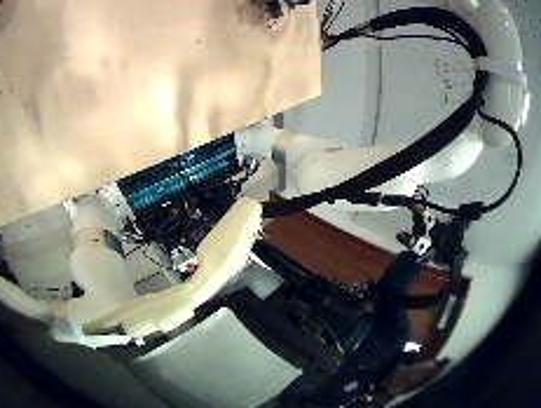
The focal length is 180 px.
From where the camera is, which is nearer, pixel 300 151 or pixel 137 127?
pixel 137 127

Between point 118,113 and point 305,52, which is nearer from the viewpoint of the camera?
point 118,113

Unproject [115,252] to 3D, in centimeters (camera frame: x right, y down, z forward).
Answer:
(-22.4, 10.3, 22.9)

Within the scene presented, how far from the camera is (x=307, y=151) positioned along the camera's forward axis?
0.351 metres

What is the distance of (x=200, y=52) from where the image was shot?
9.28 inches

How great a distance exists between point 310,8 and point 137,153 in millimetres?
708

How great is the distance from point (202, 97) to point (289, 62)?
312mm

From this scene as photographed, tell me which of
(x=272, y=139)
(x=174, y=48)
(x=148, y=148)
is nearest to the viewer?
(x=174, y=48)

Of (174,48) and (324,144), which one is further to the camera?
(324,144)

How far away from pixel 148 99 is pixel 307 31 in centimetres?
56.3

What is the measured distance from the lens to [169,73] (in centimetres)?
22.5

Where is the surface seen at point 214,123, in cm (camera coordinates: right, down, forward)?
(-12.6, -17.2, 35.5)

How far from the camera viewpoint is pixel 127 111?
8.57 inches

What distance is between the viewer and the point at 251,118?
1.397 feet

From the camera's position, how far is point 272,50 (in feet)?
1.144

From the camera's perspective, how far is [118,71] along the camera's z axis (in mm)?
165

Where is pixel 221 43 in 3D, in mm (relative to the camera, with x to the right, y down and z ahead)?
(-100, -319, 250)

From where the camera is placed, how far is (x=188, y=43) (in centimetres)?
20.9

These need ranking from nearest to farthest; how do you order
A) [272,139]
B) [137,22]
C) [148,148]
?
[137,22] → [148,148] → [272,139]

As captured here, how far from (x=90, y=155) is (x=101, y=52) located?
0.595 feet

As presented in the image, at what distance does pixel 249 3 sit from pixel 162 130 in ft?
1.201

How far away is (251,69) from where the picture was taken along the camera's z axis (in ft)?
1.115

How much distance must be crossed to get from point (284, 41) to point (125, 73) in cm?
43.7
